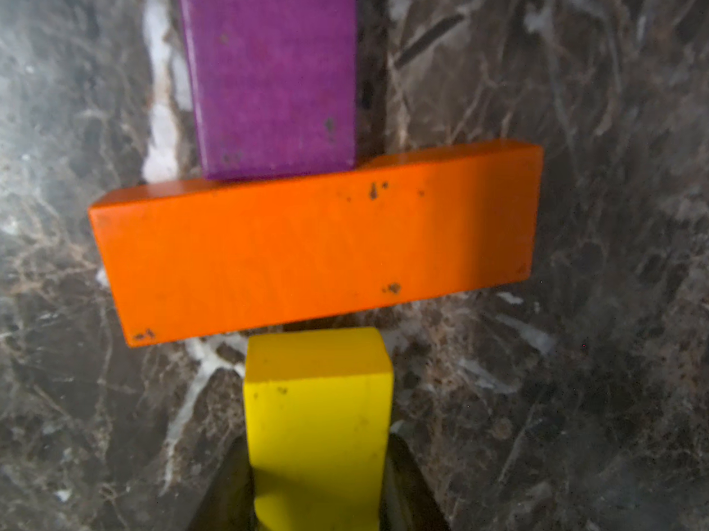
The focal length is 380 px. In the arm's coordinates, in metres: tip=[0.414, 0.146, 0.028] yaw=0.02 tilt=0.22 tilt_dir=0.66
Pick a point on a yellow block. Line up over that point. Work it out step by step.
Yellow block: at (317, 404)
Where the gripper would land: (313, 454)
Error right in the picture ≈ -0.001 m
Error up in the picture ≈ 0.025 m
Picture right, in the arm's axes = (cos(yaw), sin(yaw)) = (cos(0.02), sin(0.02)) = (1.000, 0.020)
Picture up, in the arm's axes = (-sin(yaw), cos(yaw)) = (-0.020, 1.000)
Move = error right * picture right + error up * picture up = -0.001 * (1.000, 0.020) + 0.025 * (-0.020, 1.000) = (-0.002, 0.025) m
New position = tip + move = (0.414, 0.146) + (-0.002, 0.025) = (0.412, 0.171) m
Length of the move = sqrt((-0.002)^2 + 0.025^2) = 0.025 m
Lined up already (within 0.02 m)? 0.025 >= 0.02, so no
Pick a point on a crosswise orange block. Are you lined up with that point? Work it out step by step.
Crosswise orange block: at (315, 241)
Where the gripper would land: (313, 454)
Error right in the picture ≈ -0.001 m
Error up in the picture ≈ 0.053 m
Picture right, in the arm's axes = (cos(yaw), sin(yaw)) = (cos(0.02), sin(0.02)) = (1.000, 0.020)
Picture up, in the arm's axes = (-sin(yaw), cos(yaw)) = (-0.020, 1.000)
Move = error right * picture right + error up * picture up = -0.001 * (1.000, 0.020) + 0.053 * (-0.020, 1.000) = (-0.002, 0.053) m
New position = tip + move = (0.414, 0.146) + (-0.002, 0.053) = (0.412, 0.199) m
Length of the move = sqrt((-0.002)^2 + 0.053^2) = 0.053 m
Lined up (within 0.02 m)? 0.053 >= 0.02, so no
